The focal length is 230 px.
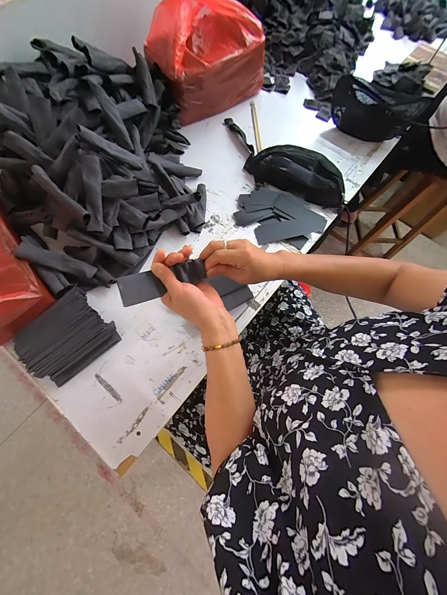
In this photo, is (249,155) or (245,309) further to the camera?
(249,155)

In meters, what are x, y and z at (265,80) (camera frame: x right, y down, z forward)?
(0.153, -0.810, 0.864)

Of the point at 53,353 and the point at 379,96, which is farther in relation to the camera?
the point at 379,96

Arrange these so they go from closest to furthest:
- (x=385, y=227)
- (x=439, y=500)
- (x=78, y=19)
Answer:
(x=439, y=500) < (x=78, y=19) < (x=385, y=227)

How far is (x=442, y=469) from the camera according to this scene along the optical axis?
0.149 m

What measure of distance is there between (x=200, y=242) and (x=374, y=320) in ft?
1.464

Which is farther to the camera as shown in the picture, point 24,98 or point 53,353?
point 24,98

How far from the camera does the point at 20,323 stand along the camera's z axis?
0.466m

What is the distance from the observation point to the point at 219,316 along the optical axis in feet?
1.161

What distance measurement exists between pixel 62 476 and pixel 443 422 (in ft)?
4.752

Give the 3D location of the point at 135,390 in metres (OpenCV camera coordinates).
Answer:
(-0.186, 0.195, 0.484)

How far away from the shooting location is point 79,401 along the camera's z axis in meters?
0.471

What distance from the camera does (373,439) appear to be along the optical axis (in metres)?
0.183

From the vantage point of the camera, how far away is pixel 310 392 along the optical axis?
0.262 metres

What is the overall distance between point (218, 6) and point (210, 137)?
0.949 ft

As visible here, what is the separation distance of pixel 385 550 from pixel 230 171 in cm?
79.4

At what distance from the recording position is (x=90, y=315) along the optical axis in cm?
49.6

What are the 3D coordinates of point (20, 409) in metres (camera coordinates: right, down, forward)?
(-0.993, 0.547, 1.119)

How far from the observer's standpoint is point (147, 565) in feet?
3.169

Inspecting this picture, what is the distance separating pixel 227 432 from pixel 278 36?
4.406ft

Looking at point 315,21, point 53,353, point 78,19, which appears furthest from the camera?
point 315,21

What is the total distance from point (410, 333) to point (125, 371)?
49.2 centimetres

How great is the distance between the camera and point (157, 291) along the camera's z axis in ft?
1.153
